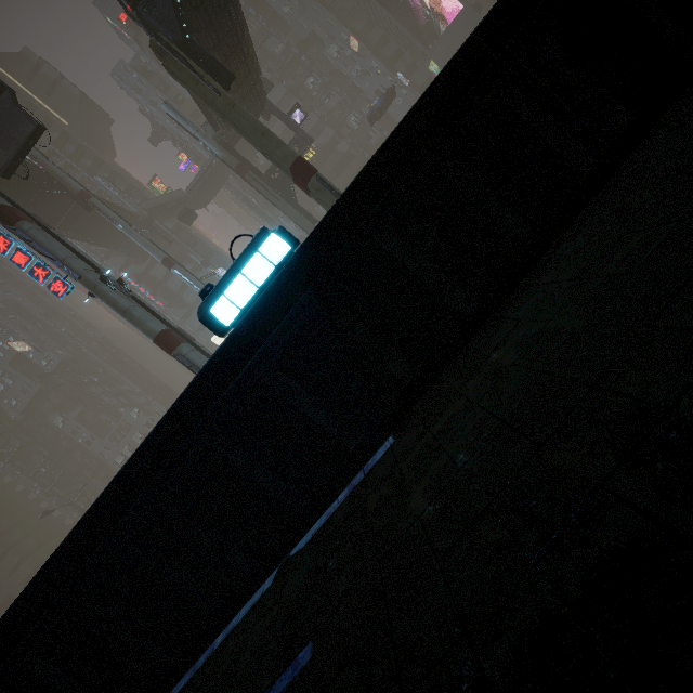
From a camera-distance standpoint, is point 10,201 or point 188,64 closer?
point 188,64

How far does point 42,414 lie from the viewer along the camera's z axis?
2331 inches

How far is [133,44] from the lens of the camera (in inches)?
2072

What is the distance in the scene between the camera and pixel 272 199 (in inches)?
1228

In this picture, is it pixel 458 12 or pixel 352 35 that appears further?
pixel 458 12

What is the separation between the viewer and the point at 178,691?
3732 millimetres

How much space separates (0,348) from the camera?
54938 millimetres

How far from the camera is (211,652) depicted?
3.70m

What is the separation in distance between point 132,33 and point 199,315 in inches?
2756

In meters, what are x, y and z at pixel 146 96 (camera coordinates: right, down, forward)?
(-29.82, -37.25, 51.72)

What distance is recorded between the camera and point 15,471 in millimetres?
60156

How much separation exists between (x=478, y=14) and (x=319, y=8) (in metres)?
23.8

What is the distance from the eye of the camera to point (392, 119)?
2192 inches

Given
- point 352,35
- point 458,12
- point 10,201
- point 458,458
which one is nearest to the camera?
point 458,458

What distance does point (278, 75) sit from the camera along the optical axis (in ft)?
176

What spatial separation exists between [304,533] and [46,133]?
7616cm

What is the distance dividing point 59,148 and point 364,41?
5087cm

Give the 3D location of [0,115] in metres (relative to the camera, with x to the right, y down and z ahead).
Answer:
(-16.63, -11.11, 16.66)

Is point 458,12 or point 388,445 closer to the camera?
point 388,445

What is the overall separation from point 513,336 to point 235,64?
89.0ft

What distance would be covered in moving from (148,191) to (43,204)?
119 feet

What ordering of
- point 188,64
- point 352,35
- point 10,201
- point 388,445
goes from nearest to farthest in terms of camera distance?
1. point 388,445
2. point 188,64
3. point 10,201
4. point 352,35

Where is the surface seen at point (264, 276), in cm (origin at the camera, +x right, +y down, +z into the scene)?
(-84, -72, 357)
